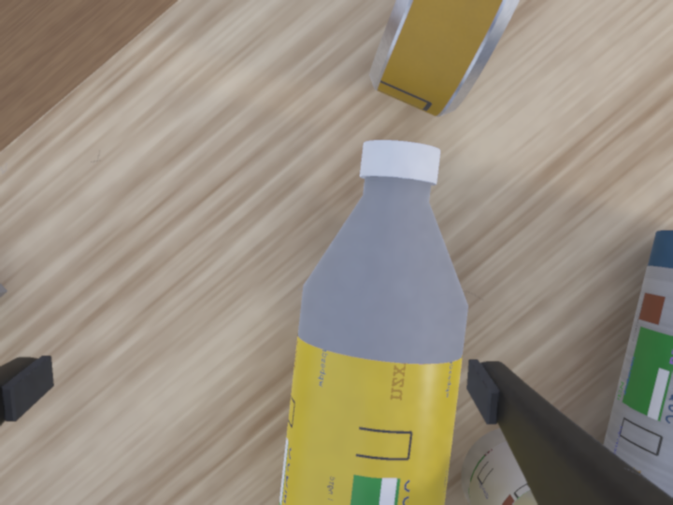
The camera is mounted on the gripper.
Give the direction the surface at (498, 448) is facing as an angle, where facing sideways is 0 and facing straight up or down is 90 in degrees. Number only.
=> 1
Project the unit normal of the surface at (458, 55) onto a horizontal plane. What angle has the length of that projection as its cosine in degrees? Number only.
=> 42
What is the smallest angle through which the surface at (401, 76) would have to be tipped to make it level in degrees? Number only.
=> 70
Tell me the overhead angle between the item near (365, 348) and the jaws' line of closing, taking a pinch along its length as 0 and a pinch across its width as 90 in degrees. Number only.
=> 85
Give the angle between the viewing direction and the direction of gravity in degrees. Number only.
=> 3
